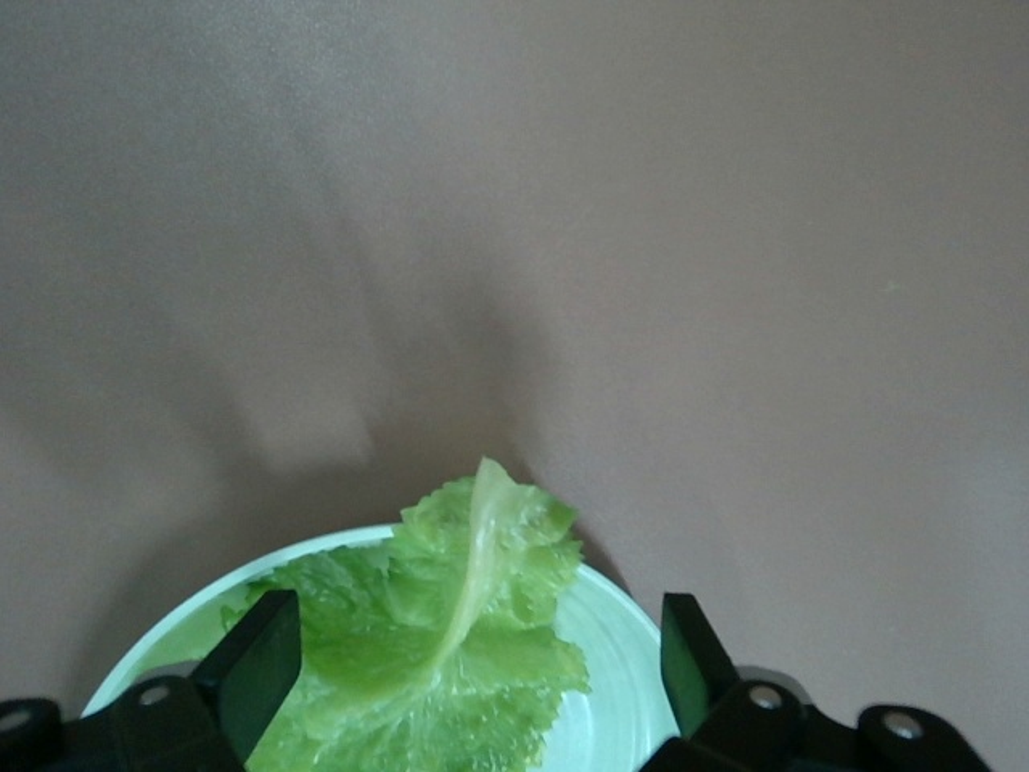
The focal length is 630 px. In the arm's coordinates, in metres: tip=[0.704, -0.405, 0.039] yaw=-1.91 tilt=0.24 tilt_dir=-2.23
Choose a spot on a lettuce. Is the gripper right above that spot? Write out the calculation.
Lettuce: at (436, 645)
Where the gripper would land: (474, 610)
Error right in the picture ≈ -0.011 m
Error up in the picture ≈ -0.014 m
Picture right, in the arm's axes = (cos(yaw), sin(yaw)) = (cos(-1.91), sin(-1.91)) = (-0.333, -0.943)
Picture up, in the arm's axes = (-sin(yaw), cos(yaw)) = (0.943, -0.333)
Move = error right × picture right + error up × picture up = -0.011 × (-0.333, -0.943) + (-0.014) × (0.943, -0.333) = (-0.010, 0.015) m
Goal = tip + move = (0.704, -0.405) + (-0.010, 0.015) = (0.694, -0.390) m
Distance to move = √((-0.010)² + 0.015²) = 0.018 m
Lined up (within 0.02 m)? 0.018 < 0.02, so yes
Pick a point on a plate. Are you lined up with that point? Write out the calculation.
Plate: at (631, 645)
Where the gripper would land: (474, 610)
Error right in the picture ≈ 0.055 m
Error up in the picture ≈ -0.030 m
Picture right, in the arm's axes = (cos(yaw), sin(yaw)) = (cos(-1.91), sin(-1.91)) = (-0.333, -0.943)
Picture up, in the arm's axes = (-sin(yaw), cos(yaw)) = (0.943, -0.333)
Move = error right × picture right + error up × picture up = 0.055 × (-0.333, -0.943) + (-0.030) × (0.943, -0.333) = (-0.047, -0.042) m
Goal = tip + move = (0.704, -0.405) + (-0.047, -0.042) = (0.657, -0.447) m
Distance to move = √((-0.047)² + (-0.042)²) = 0.063 m
Lined up (within 0.02 m)? 0.063 ≥ 0.02, so no
